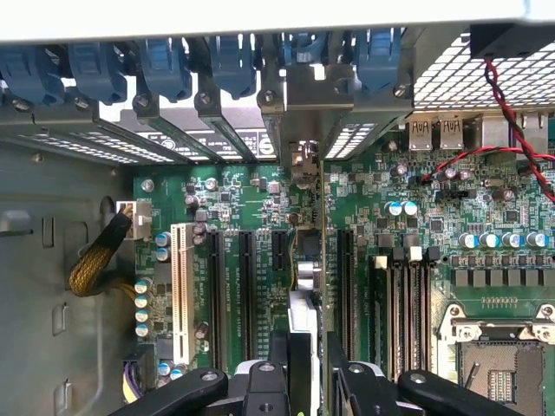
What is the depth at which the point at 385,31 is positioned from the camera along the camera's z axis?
0.295 feet

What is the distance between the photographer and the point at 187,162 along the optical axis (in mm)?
217

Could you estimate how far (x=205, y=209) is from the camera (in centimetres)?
22.1

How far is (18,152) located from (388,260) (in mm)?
191

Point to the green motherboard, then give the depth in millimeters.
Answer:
[234, 186], 221 millimeters

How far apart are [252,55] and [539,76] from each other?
0.119m

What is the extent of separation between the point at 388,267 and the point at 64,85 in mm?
179

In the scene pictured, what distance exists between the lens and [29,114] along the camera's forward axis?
0.112m

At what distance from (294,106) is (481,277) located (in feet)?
0.564

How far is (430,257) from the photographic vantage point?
0.195 m

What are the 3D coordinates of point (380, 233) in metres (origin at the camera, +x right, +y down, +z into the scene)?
(0.065, 0.014, 0.215)

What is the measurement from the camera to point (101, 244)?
15.9 cm

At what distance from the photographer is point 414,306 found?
212 millimetres

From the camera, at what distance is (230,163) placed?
0.723ft

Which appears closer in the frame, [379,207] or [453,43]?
[453,43]

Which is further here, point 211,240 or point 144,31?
point 211,240

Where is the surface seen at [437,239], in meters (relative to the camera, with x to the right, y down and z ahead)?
(0.101, 0.017, 0.214)
